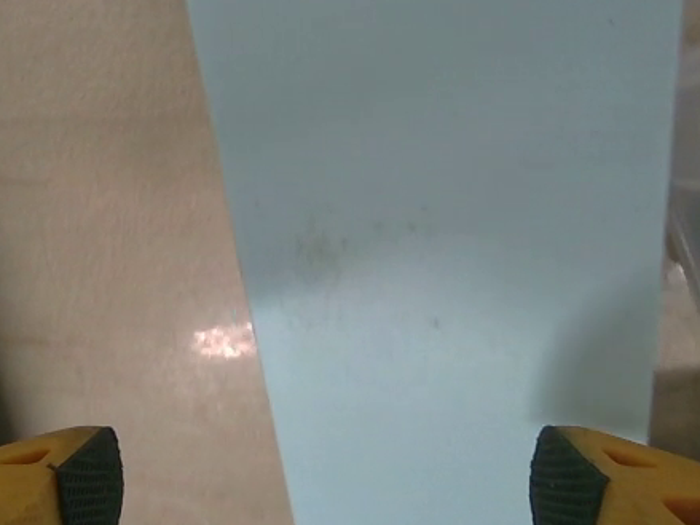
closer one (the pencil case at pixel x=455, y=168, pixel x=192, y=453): the pencil case at pixel x=455, y=168
